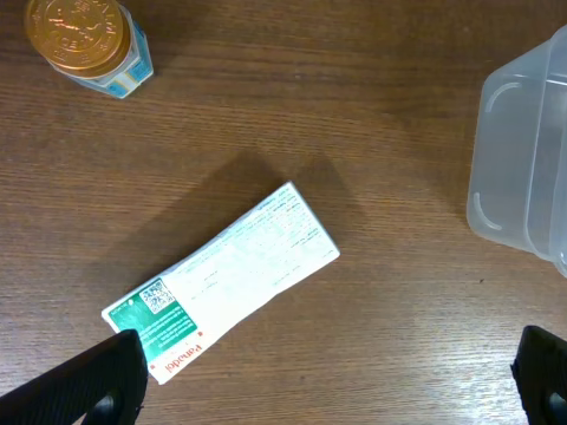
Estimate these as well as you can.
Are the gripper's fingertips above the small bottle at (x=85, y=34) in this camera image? No.
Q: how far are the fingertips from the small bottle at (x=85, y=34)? 168 mm.
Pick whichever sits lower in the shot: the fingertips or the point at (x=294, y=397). The point at (x=294, y=397).
